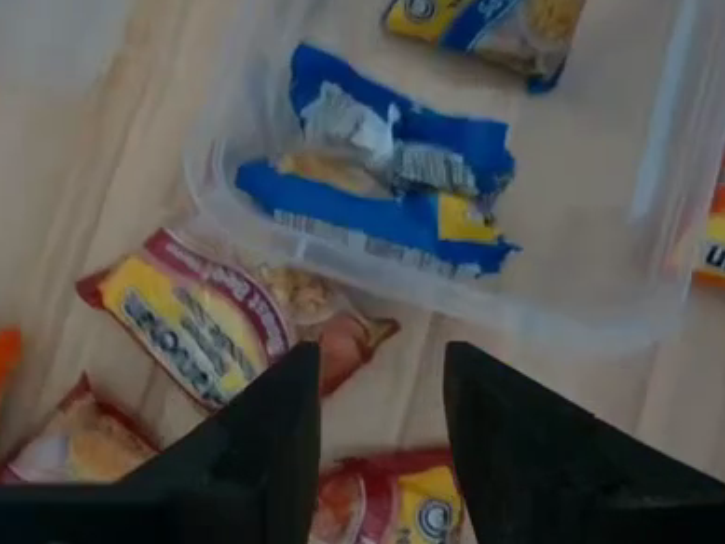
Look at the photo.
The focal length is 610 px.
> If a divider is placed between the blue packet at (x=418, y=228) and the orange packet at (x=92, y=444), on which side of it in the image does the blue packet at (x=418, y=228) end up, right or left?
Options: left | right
right
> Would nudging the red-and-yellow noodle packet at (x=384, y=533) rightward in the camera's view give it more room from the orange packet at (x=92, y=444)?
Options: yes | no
yes
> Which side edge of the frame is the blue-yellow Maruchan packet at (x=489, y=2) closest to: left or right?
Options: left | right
right
